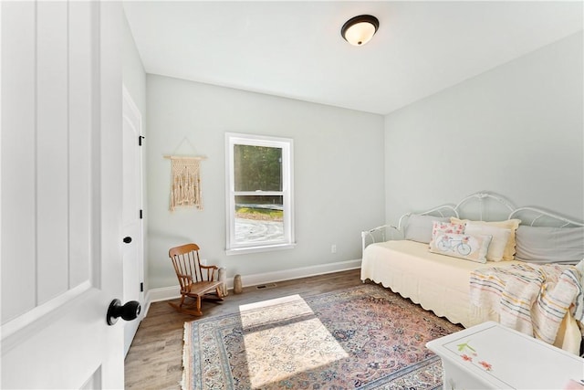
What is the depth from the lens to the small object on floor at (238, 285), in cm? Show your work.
Edges: (238, 274), (238, 294)
Real span parallel to the image plane ≈ 25.3 cm
Span in the image = 294 − 274 = 20 px
Focal length ≈ 240 px
Depth = focal length × real span / span in the image = 240 × 25.3 / 20 = 303.6 cm
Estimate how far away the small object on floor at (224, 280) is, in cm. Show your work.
Edges: (222, 267), (224, 297)
Real span parallel to the image plane ≈ 35.9 cm
Span in the image = √((224 − 222)² + (297 − 267)²) = 30 px
Depth = focal length × real span / span in the image = 240 × 35.9 / 30 = 287.2 cm
